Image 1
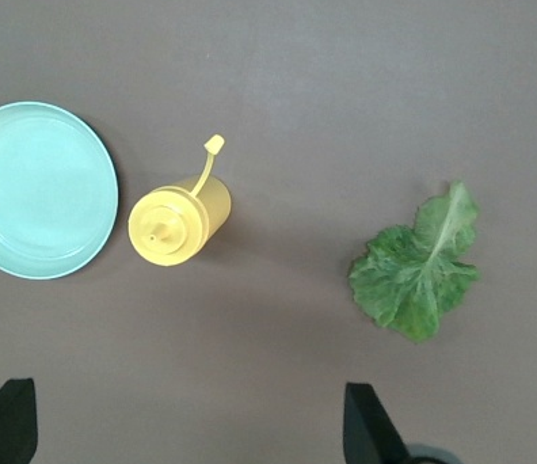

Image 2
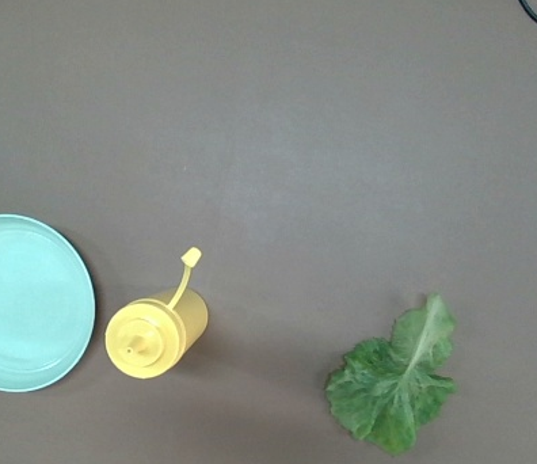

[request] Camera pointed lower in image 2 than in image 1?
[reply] no
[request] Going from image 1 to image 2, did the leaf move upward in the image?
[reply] no
